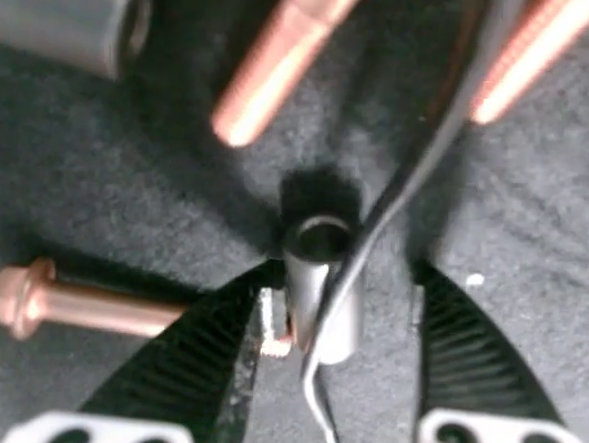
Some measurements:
- what depth is pixel (487,258) at
- The camera is 12.1 cm from pixel (487,258).
- what depth is pixel (369,310) at
- The camera is 14.0 cm from pixel (369,310).
- what depth is pixel (29,163) at
- The camera is 12.1 cm from pixel (29,163).
- what depth is pixel (80,353) at
- The camera is 17.0 cm from pixel (80,353).
- what depth is pixel (378,2) at
- The camera is 8.7 cm from pixel (378,2).
- what depth is pixel (417,20) at
- The camera is 8.8 cm from pixel (417,20).
- What is the depth value of pixel (579,164)?
- Close to 10.1 cm.
